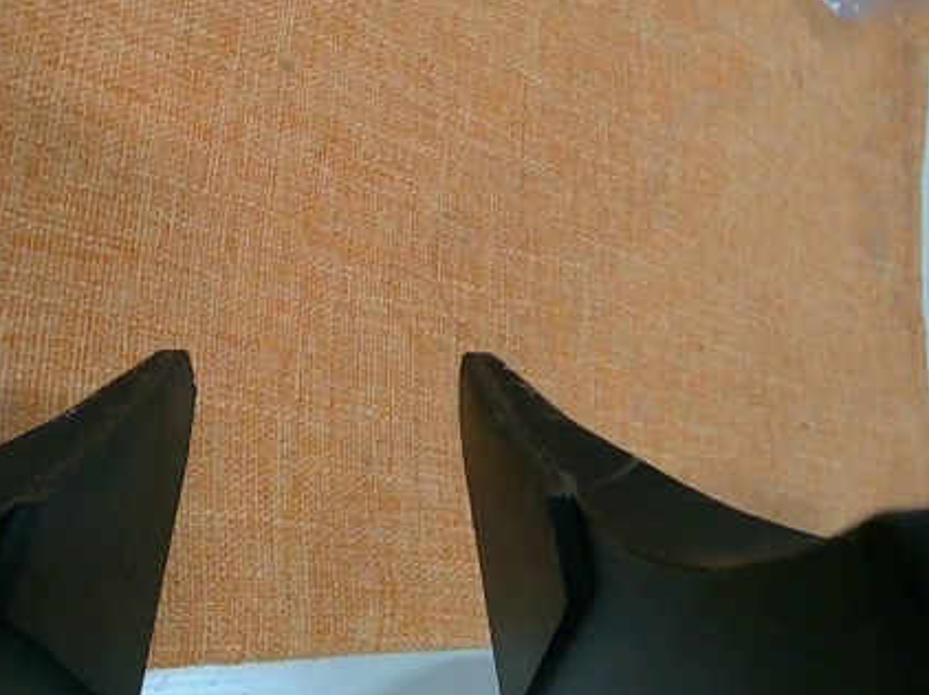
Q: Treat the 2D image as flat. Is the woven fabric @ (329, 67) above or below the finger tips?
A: Above.
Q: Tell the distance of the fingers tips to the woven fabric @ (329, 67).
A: 11.2 centimetres.
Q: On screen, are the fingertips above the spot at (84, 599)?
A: Yes.
